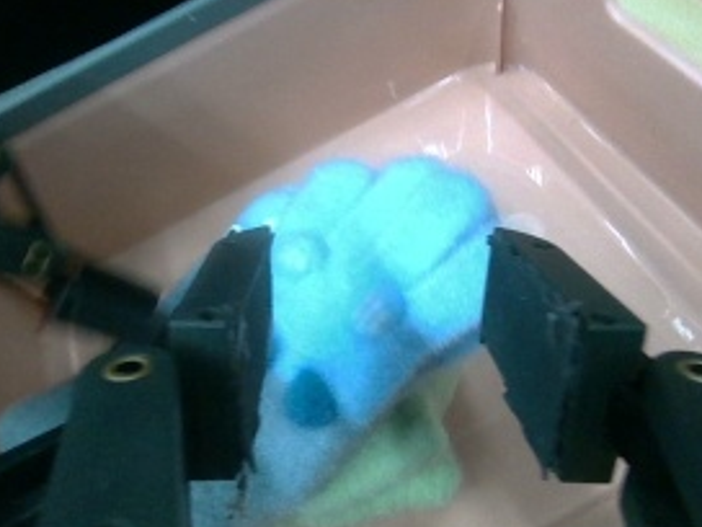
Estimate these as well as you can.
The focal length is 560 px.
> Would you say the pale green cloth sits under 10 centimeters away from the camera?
no
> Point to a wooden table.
I can't tell, because I don't see any wooden table.
